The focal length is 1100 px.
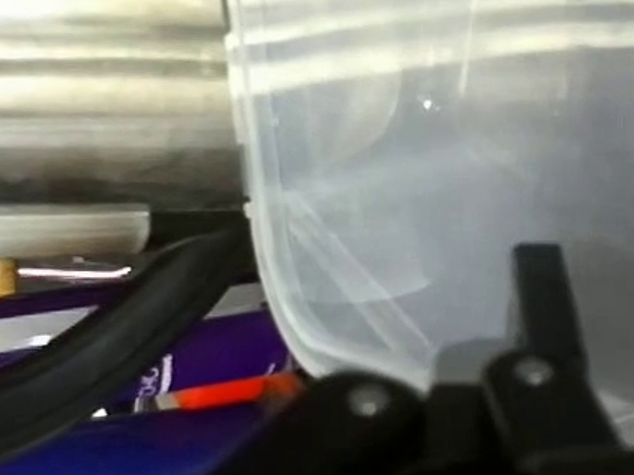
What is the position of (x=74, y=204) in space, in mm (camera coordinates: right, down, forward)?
(-79, -11, 379)

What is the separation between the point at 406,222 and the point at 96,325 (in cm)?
18.6

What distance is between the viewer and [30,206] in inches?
14.73

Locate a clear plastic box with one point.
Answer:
(472, 65)

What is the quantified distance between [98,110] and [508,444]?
0.279 metres

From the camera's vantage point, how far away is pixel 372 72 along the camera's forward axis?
238 millimetres

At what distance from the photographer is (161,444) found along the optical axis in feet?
1.653

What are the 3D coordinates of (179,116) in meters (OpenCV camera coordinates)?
(-0.045, -0.041, 0.375)

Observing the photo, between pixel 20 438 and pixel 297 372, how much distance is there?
5.07 inches

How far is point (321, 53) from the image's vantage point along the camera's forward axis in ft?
0.828

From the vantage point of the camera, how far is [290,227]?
0.881 feet

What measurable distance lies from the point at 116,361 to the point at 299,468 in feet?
0.946

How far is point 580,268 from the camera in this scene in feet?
0.591

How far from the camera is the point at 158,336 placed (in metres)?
0.395

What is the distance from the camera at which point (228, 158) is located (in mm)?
386
